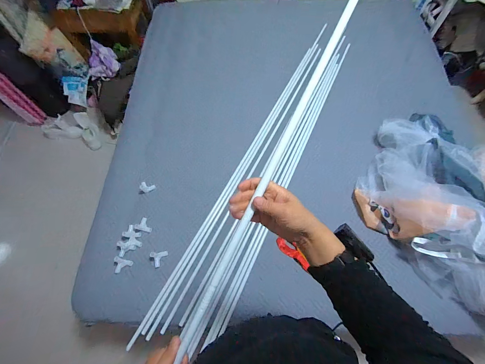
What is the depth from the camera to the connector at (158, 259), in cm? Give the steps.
Edges: (149, 255), (168, 254)
Real span parallel to the image plane ≈ 7.3 cm
Span in pixels = √((168 − 149)² + (255 − 254)²) = 19 px
Focal length ≈ 240 px
Distance from the camera = focal length × real span ÷ span in pixels = 240 × 7.3 ÷ 19 = 92.2 cm
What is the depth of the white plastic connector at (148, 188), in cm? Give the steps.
Edges: (139, 187), (156, 187)
Real span parallel to the image plane ≈ 7.5 cm
Span in pixels = 156 − 139 = 17 px
Distance from the camera = focal length × real span ÷ span in pixels = 240 × 7.5 ÷ 17 = 105.9 cm
